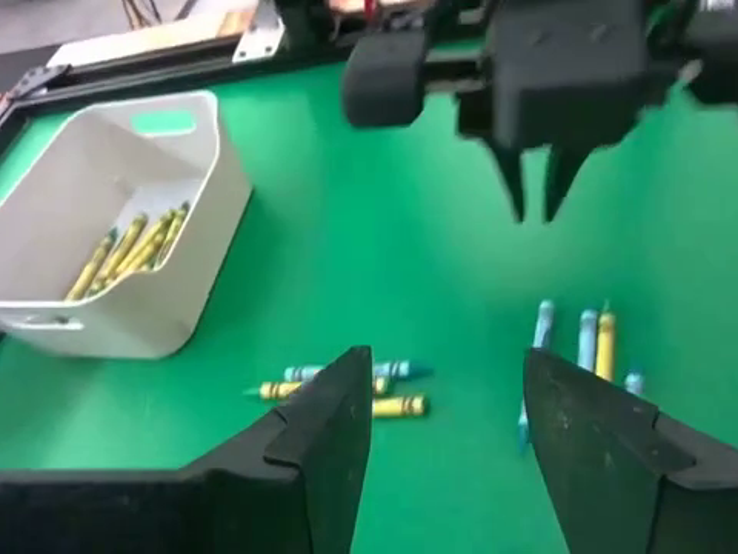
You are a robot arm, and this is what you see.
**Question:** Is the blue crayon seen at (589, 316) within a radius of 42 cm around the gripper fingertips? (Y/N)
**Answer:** Y

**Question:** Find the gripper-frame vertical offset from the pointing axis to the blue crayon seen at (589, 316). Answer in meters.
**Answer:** down 0.062

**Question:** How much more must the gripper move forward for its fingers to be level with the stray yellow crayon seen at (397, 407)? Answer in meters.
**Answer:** 0.144

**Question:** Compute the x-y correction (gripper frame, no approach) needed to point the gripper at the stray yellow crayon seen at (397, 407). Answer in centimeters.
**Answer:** left 1.4, down 10.7

